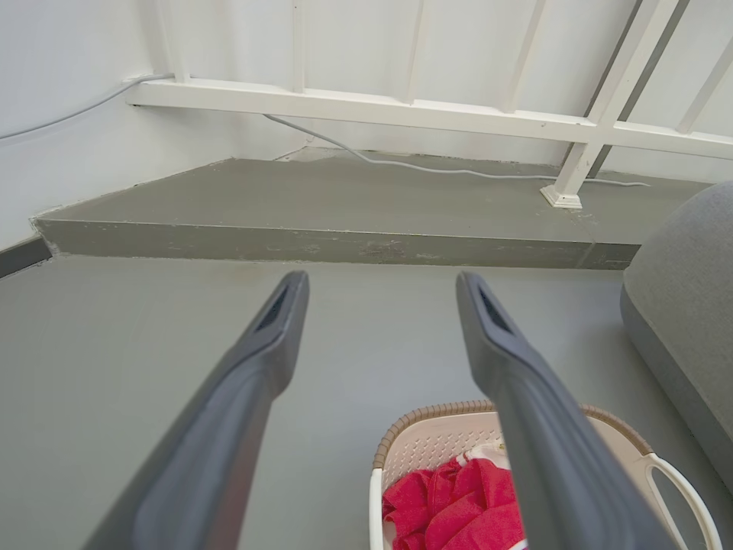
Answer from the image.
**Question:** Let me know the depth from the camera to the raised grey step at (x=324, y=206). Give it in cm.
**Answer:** 70.9 centimetres

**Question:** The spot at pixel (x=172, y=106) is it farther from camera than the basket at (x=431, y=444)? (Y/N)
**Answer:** Y

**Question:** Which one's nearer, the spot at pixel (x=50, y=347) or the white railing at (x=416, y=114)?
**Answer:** the spot at pixel (x=50, y=347)

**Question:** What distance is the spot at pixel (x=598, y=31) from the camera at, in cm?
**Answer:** 77.4 centimetres

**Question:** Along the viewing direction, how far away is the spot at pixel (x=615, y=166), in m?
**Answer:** 1.003 metres

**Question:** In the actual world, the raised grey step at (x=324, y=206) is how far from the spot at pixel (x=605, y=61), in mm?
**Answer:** 732 millimetres

